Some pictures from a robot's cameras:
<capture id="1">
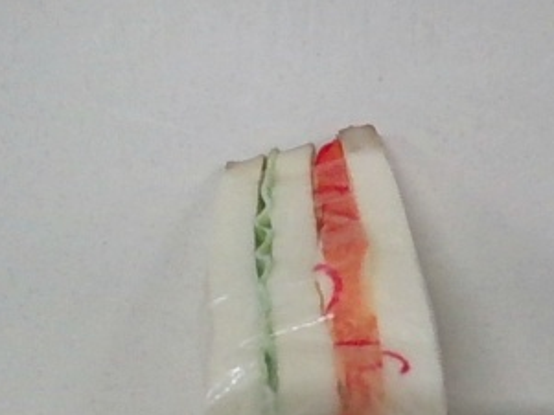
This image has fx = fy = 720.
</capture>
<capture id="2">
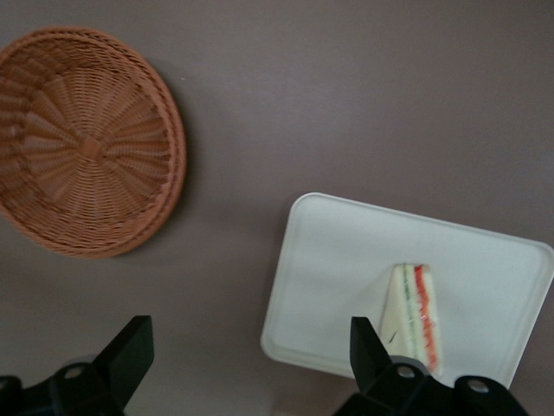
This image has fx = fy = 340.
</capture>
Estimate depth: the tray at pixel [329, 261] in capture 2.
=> 49 cm.
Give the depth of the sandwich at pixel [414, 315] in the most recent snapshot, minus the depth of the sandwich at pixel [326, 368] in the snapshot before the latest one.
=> 31 cm.
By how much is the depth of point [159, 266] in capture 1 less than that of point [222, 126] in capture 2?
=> 25 cm.
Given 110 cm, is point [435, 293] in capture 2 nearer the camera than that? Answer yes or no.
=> Yes.
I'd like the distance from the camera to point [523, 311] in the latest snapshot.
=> 48 cm.
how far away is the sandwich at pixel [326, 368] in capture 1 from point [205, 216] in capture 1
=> 9 cm.
